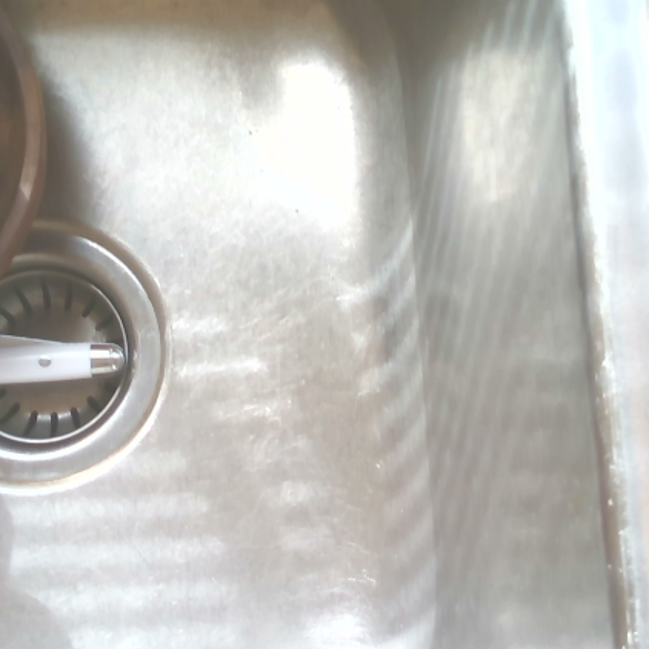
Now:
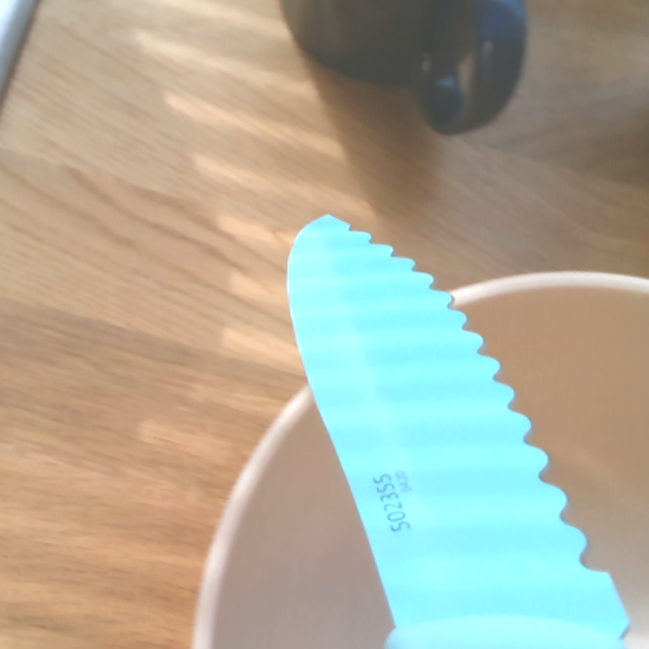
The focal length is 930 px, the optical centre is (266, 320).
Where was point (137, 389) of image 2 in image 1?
out of view
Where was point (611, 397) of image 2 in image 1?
out of view
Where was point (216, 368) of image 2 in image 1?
out of view
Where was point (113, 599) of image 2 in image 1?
out of view
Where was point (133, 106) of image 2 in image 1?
out of view
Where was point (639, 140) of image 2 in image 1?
out of view
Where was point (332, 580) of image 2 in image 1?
out of view
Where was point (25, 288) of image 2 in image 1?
out of view
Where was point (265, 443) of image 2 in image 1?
out of view
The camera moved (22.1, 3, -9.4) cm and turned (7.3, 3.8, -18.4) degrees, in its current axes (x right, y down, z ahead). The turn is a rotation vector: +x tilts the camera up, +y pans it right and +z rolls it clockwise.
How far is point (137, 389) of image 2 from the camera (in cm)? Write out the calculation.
Match in image 1: out of view, so can't triangulate
Depth by eye ≈ 31.0 cm
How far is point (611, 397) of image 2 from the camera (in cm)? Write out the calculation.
Match in image 1: out of view, so can't triangulate
Depth by eye ≈ 28.3 cm
